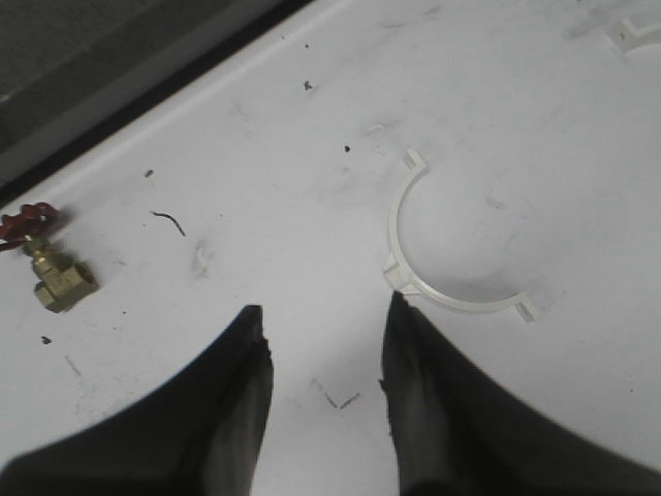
the spot at (x=477, y=198) distance from lens - 38.1 centimetres
farther from viewpoint the spot at (x=476, y=39) vs the spot at (x=621, y=272) - The spot at (x=476, y=39)
viewer distance to the spot at (x=557, y=303) - 35.7 centimetres
depth reading for the spot at (x=192, y=226) - 39.2 centimetres
